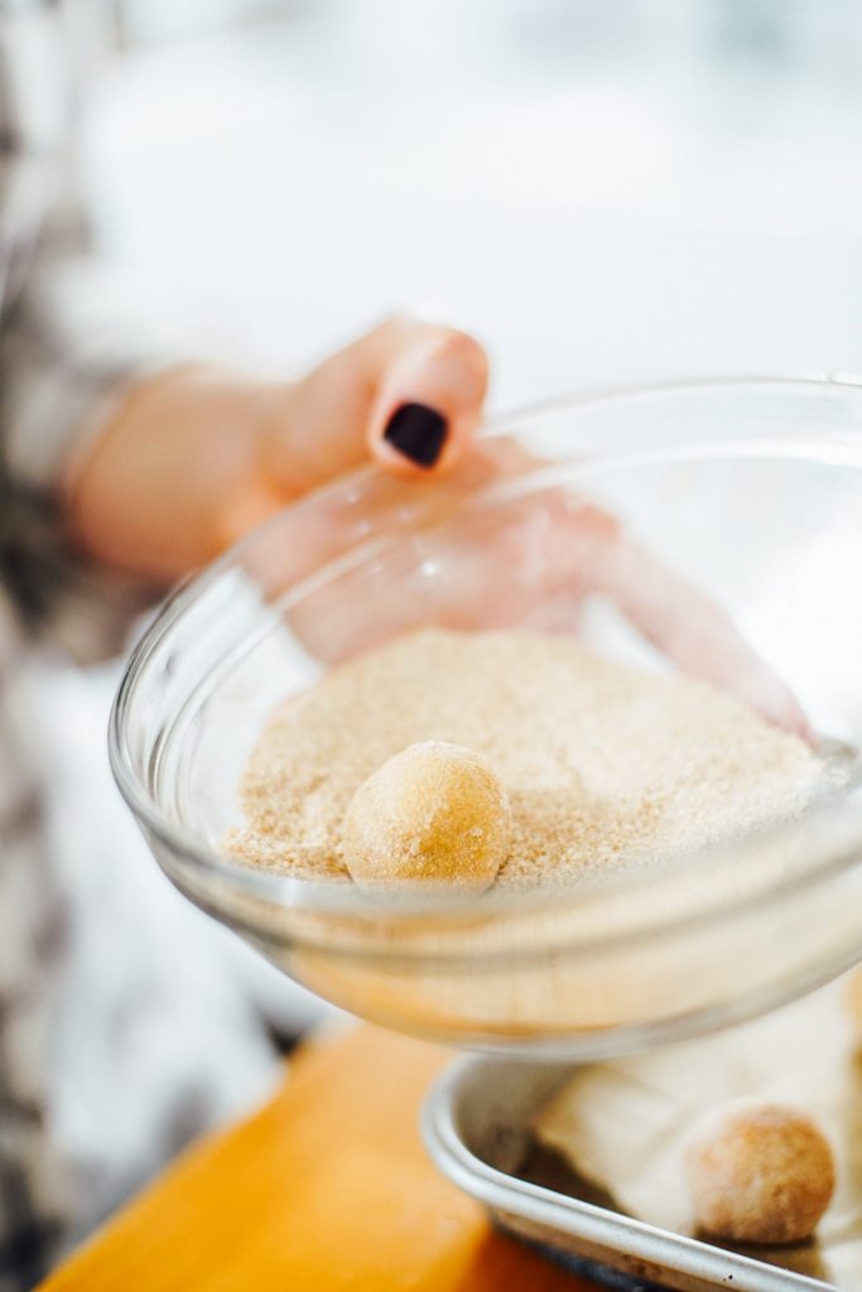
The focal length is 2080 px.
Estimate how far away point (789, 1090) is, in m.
0.534
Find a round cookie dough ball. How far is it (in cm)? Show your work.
Pixel: (428, 820)
Edge pixels: (342, 840), (507, 804)
Span in pixels = √((507 - 342)² + (840 - 804)²) = 169 px
Real span ≈ 3.8 cm
Distance from the camera = focal length × real span / span in pixels = 2080 × 3.8 / 169 = 46.8 cm
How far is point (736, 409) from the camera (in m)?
0.582
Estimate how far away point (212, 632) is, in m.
0.546
